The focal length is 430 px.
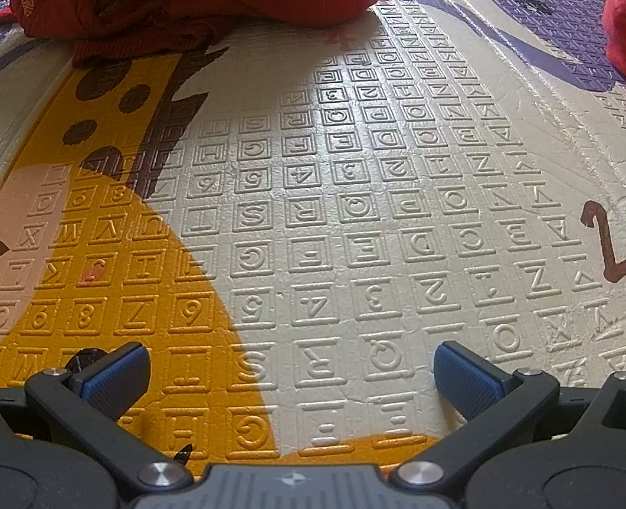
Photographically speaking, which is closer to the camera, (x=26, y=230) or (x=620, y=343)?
(x=620, y=343)

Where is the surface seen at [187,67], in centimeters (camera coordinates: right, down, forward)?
(-9.4, -14.1, 30.4)

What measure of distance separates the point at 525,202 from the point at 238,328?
0.518 ft

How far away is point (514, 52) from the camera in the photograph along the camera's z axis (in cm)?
33.0

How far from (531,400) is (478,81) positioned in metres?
0.273

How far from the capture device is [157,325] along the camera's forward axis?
17.2 cm

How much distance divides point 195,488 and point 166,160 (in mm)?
210

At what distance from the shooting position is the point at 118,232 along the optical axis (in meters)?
0.203

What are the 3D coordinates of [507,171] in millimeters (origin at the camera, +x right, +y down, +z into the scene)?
(109, -46, 229)

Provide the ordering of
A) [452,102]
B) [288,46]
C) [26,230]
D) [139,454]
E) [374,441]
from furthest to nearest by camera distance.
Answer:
[288,46], [452,102], [26,230], [374,441], [139,454]

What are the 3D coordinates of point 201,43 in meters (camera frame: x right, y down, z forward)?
(-0.090, -0.171, 0.324)

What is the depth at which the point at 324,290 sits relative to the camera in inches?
7.20

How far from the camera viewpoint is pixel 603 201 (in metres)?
0.215

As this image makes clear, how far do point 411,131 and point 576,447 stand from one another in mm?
217

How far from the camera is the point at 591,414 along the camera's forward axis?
0.223 ft

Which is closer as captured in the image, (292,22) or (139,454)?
(139,454)

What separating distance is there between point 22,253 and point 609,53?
0.512 metres

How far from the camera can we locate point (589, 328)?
0.551 feet

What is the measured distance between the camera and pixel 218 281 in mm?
186

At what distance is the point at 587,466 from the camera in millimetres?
54

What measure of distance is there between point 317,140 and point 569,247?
14.8 centimetres

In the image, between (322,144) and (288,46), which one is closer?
(322,144)

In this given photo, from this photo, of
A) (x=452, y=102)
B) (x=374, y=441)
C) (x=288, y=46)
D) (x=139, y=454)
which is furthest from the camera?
(x=288, y=46)
